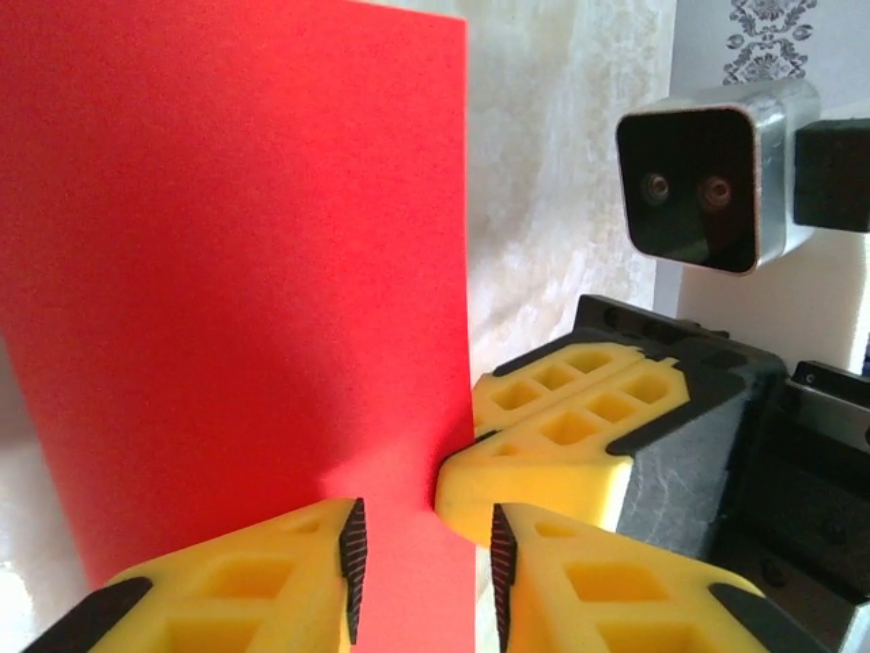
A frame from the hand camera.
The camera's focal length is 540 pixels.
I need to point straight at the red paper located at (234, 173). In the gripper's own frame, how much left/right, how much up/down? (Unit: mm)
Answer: 31 millimeters left; 57 millimeters up
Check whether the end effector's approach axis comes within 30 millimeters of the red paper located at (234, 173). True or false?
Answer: False
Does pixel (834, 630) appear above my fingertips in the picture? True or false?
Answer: False
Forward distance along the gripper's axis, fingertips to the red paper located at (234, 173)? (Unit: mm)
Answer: 16 millimeters
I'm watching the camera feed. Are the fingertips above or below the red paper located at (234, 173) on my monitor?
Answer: Below
